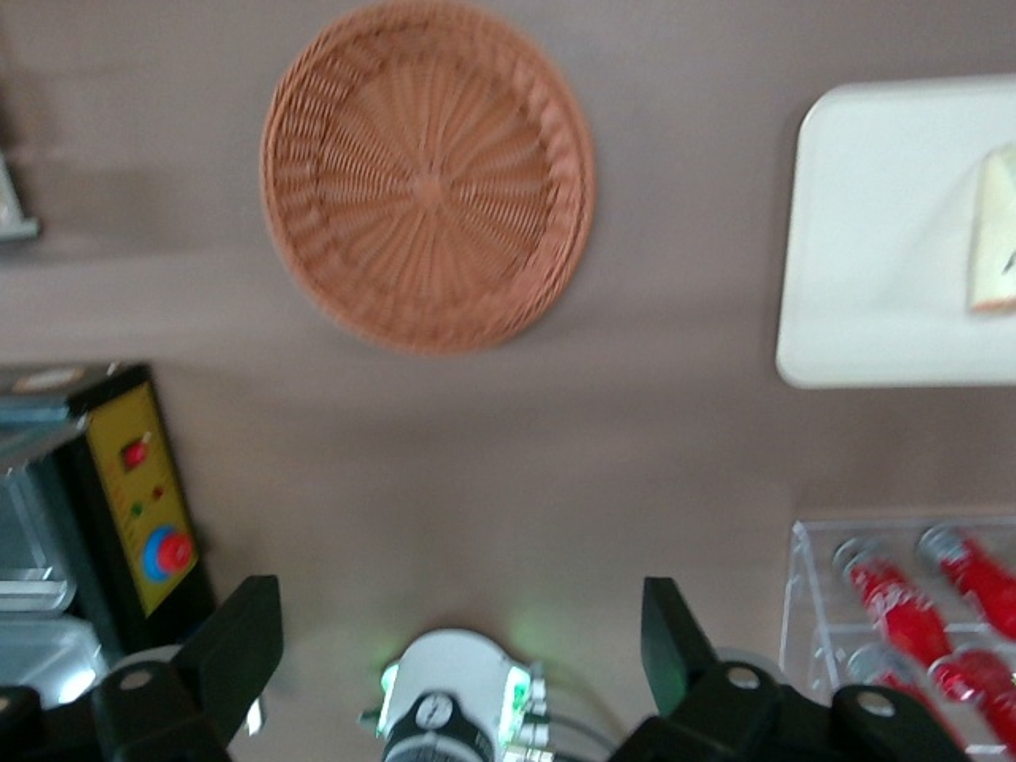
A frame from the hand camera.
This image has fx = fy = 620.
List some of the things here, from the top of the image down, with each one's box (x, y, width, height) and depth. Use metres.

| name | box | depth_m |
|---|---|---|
| round wicker basket | [260, 0, 335, 354] | 0.566 |
| white rectangular tray | [776, 76, 240, 311] | 0.539 |
| black and yellow machine | [0, 364, 214, 301] | 0.594 |
| clear plastic bin | [779, 518, 237, 242] | 0.644 |
| red soda bottle | [918, 525, 98, 115] | 0.573 |
| red soda bottle | [833, 538, 119, 130] | 0.560 |
| clear plastic bin | [0, 614, 106, 94] | 0.682 |
| red soda bottle | [848, 643, 117, 106] | 0.602 |

